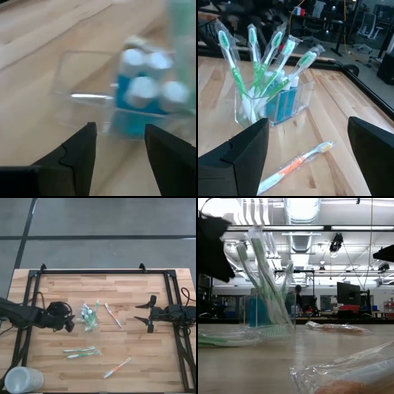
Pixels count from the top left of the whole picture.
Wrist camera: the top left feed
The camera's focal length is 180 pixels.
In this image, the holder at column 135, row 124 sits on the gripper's right.
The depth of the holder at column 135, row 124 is 0.186 metres.
